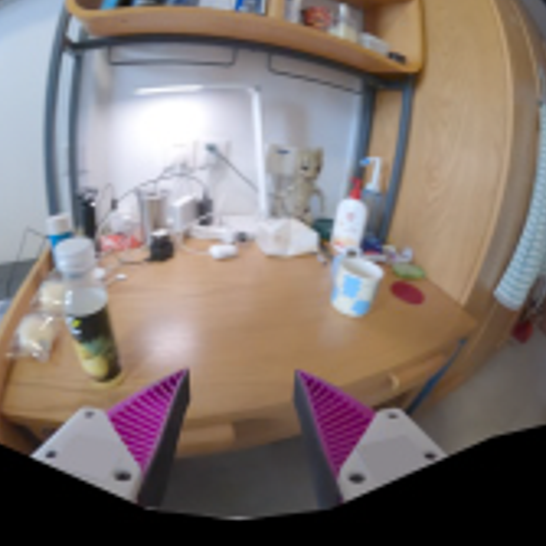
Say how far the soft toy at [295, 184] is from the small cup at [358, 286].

37.1 centimeters

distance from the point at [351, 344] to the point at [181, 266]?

37.4 centimeters

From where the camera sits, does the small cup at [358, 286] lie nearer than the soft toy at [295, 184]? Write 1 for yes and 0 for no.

1

